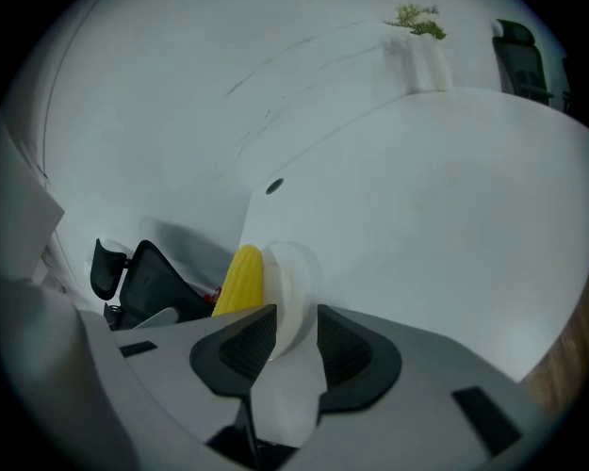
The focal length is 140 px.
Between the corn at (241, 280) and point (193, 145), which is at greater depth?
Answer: point (193, 145)
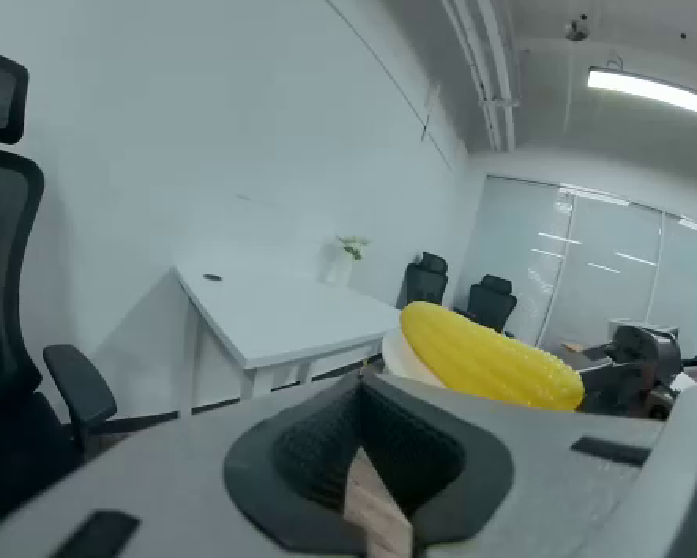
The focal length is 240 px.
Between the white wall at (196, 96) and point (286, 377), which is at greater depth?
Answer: point (286, 377)
